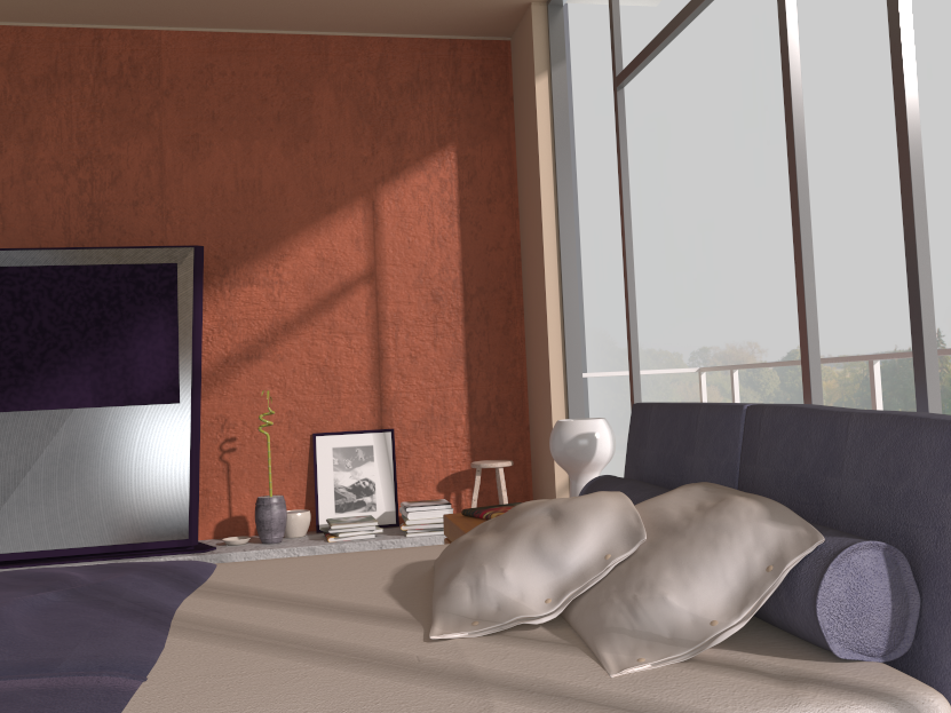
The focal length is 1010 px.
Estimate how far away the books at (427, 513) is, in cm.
551.0
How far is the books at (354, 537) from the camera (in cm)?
543.6
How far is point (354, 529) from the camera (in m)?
5.425
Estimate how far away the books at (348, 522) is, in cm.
544.3
